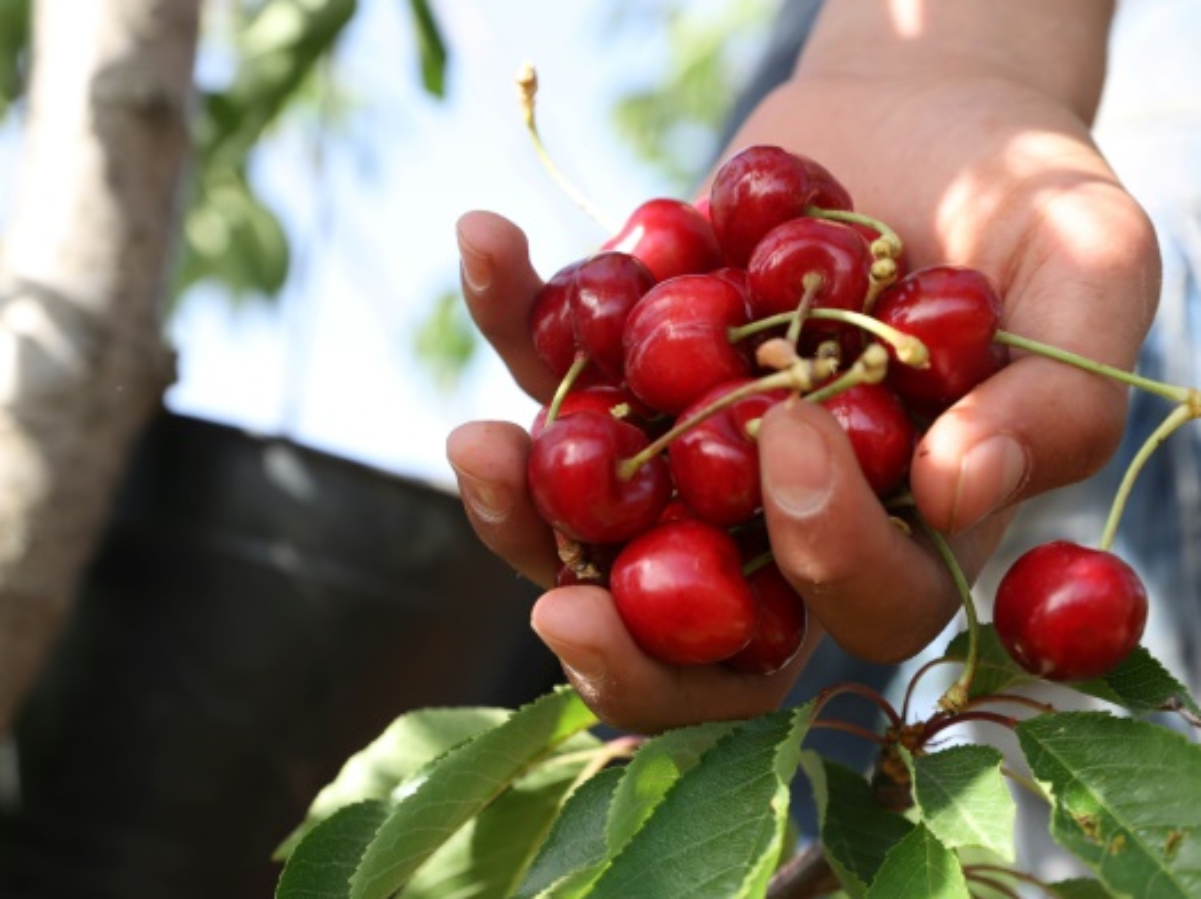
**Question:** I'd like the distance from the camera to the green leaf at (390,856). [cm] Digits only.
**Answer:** 43.6

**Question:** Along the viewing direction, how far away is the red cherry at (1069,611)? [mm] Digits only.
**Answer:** 436

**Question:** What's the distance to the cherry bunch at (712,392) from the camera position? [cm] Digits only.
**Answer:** 45.7

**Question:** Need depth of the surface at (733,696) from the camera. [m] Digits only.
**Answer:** 0.467

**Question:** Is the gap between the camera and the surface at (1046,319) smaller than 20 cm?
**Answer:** No

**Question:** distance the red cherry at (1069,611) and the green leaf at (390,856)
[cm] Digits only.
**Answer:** 11.4

